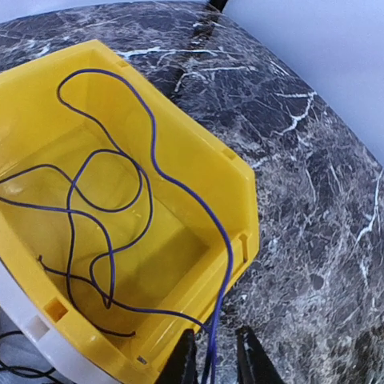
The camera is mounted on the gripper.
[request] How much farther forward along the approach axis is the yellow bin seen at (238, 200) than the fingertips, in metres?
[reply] 0.08
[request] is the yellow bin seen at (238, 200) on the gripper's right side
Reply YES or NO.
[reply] YES
